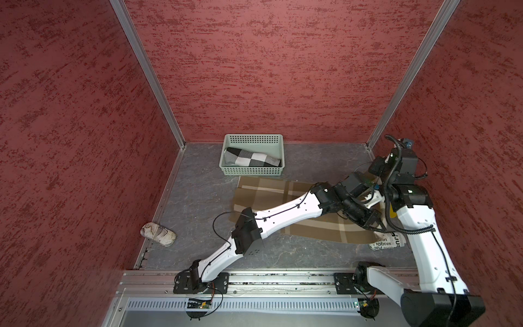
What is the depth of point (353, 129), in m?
1.186
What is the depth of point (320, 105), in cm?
104.8
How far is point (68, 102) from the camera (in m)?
0.554
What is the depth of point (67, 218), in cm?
55.4
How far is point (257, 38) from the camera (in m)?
0.796
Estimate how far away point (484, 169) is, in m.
0.616
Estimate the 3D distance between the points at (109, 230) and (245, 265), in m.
0.513
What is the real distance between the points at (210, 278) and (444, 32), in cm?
123.6
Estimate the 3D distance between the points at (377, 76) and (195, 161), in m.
1.044
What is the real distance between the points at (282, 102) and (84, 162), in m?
0.829
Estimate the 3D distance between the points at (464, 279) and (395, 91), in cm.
82.4
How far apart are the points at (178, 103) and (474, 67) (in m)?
1.223
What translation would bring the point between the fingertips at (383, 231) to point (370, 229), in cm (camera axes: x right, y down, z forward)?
-5.2, -1.6, -2.1
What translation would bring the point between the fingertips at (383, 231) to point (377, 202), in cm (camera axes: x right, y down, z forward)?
-3.6, -9.9, -2.8
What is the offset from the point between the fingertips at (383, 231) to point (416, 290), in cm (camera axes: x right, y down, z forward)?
-1.0, 8.8, -15.3
